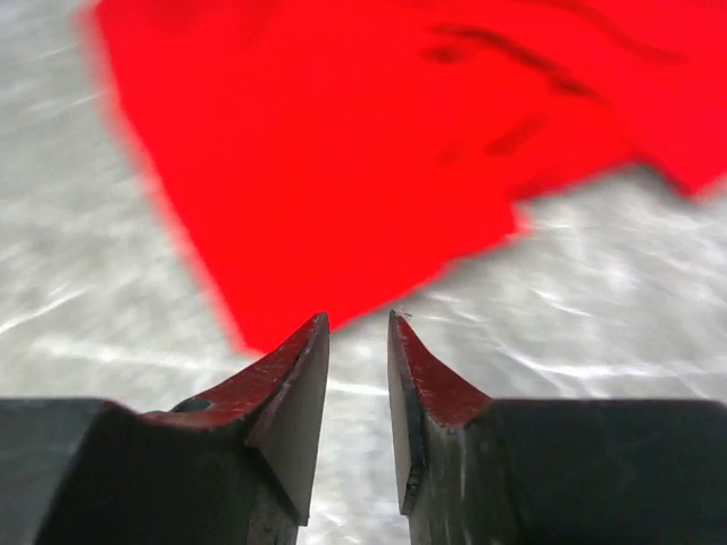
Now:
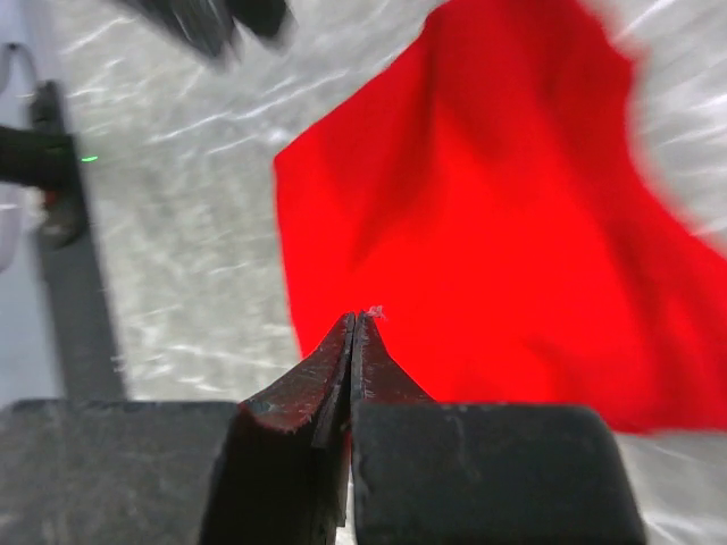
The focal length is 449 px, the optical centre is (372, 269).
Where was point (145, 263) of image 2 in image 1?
out of view
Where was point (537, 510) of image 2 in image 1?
on the gripper
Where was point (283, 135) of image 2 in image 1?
out of view
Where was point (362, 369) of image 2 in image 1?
on the gripper
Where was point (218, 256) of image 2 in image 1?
[46, 83]
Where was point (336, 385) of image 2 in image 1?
on the gripper
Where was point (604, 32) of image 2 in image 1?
out of view
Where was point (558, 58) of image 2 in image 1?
out of view
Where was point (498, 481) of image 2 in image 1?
on the gripper
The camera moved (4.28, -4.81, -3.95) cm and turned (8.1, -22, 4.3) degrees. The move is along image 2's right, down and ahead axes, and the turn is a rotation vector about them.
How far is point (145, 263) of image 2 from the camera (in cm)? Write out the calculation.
Match in image 1: out of view, so can't triangulate
Estimated depth ≈ 43.3 cm
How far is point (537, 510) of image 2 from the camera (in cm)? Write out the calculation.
Match in image 1: it moves with the camera, so can't triangulate
Estimated depth ≈ 2.9 cm
